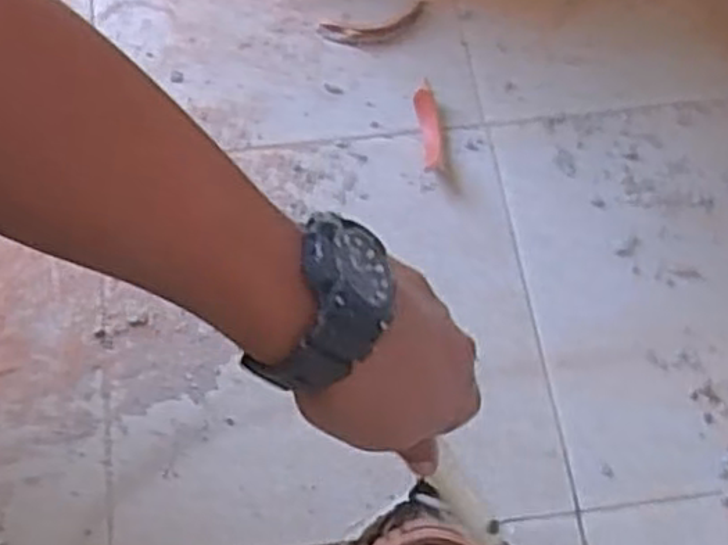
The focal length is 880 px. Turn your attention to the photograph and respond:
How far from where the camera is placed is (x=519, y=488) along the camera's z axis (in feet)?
1.91

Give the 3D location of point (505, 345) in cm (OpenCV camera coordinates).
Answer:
(9.9, 5.2, 62.1)

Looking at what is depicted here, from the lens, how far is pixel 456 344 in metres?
0.41

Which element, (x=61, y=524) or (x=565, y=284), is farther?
(x=565, y=284)

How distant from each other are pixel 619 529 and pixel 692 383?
11.8cm

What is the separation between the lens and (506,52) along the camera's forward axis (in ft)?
2.44

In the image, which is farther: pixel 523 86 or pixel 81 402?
pixel 523 86

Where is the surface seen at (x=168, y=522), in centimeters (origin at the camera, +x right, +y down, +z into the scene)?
(-12.6, 16.0, 55.8)

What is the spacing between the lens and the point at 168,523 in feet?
1.83

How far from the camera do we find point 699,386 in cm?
61.8

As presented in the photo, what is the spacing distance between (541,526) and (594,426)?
0.260 ft

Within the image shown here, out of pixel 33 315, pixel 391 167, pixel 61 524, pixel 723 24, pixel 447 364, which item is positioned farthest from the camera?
pixel 723 24

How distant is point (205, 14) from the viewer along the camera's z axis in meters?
0.74

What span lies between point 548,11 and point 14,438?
0.55m

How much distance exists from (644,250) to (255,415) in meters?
0.31

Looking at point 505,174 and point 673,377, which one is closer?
point 673,377

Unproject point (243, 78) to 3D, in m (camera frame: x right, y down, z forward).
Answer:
(-0.098, -0.158, 0.712)

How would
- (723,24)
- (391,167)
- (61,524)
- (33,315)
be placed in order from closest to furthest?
(61,524) → (33,315) → (391,167) → (723,24)

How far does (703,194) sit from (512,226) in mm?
156

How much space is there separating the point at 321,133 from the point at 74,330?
0.24m

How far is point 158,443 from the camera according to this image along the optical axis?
0.58 m

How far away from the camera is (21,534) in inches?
21.68

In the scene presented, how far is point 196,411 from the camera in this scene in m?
0.59
